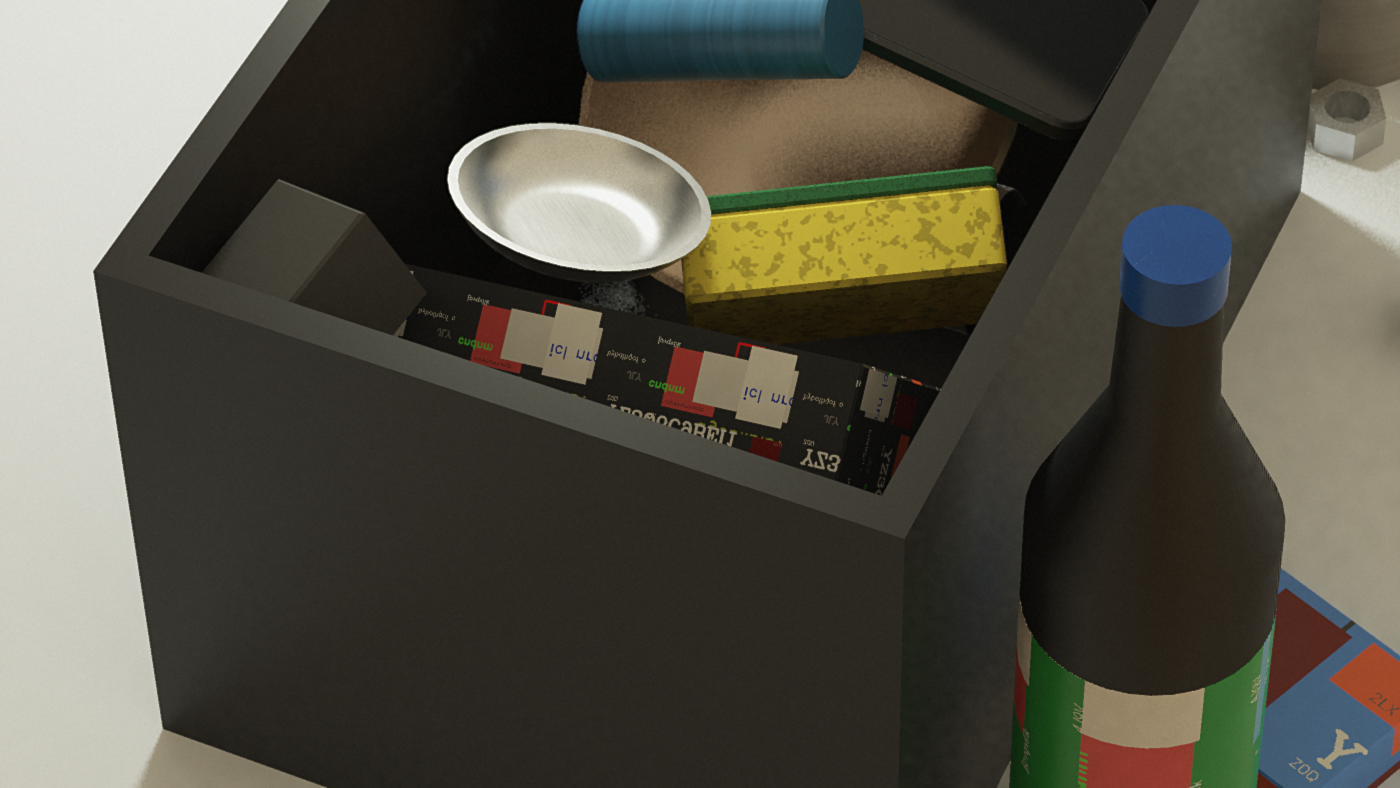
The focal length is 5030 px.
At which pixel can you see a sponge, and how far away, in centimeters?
(848, 258), 158.4 centimeters

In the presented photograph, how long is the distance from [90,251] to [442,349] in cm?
28.8

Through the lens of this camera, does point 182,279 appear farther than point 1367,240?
No

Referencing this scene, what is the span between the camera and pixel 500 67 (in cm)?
172.5

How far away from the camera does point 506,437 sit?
1.459 meters

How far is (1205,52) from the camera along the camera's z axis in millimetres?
1588

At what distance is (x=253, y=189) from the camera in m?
1.552

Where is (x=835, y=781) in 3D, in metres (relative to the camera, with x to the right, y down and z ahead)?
(0.041, 0.117, 1.511)

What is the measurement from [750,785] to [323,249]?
209 millimetres

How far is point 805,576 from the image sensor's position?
4.743 ft

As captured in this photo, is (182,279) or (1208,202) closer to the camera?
(182,279)

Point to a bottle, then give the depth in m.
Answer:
[1151, 549], 1.428 m

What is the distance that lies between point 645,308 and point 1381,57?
0.950ft

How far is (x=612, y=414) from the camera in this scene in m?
1.447

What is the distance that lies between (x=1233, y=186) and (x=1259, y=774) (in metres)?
0.212

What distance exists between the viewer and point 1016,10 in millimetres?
1659

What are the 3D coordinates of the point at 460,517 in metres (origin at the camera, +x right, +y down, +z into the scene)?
(-0.071, 0.037, 1.497)

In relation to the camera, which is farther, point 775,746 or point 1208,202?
point 1208,202

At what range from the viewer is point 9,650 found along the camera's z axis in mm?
1674
